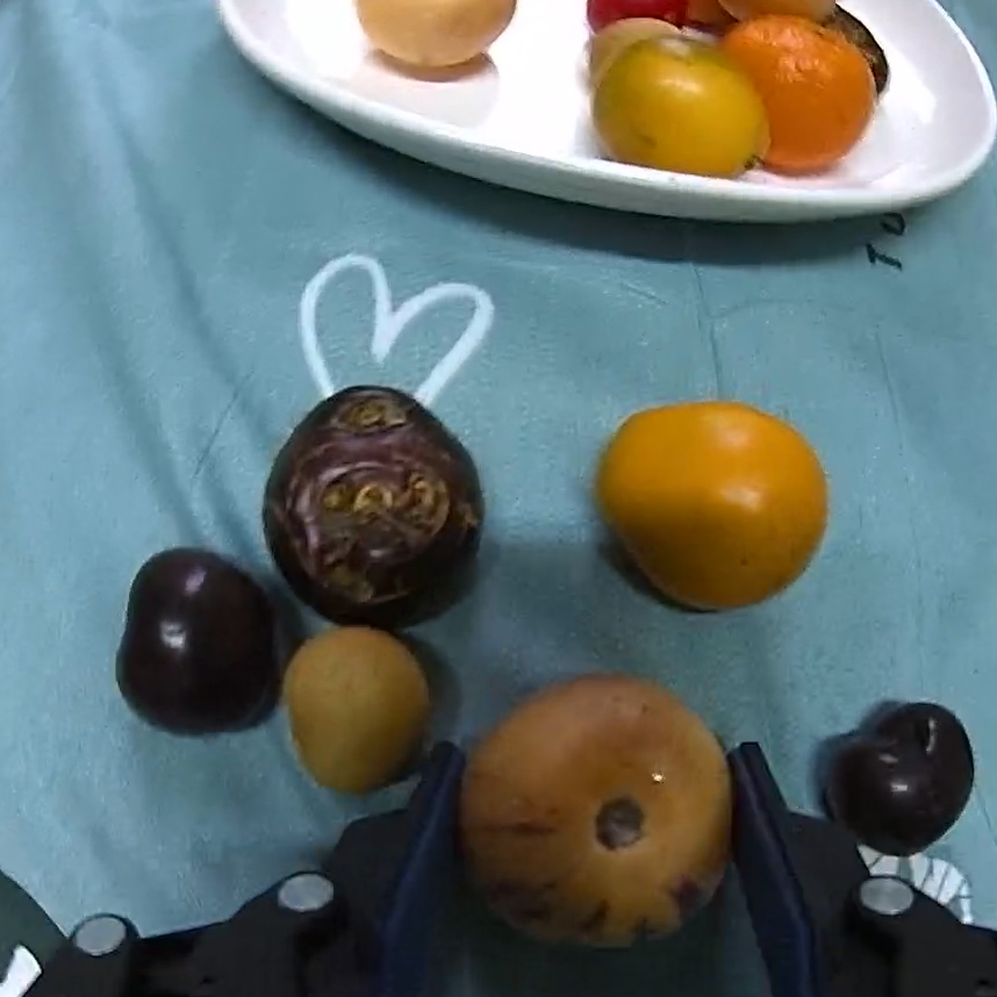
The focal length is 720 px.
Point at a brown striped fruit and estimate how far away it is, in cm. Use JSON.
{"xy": [594, 816], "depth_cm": 9.9}
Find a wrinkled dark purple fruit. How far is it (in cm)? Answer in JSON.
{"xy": [370, 508], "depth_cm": 11.6}
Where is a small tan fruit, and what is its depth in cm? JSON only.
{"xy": [354, 707], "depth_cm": 10.6}
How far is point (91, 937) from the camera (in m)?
0.062
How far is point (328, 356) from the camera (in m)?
0.137
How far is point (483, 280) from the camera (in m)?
0.147
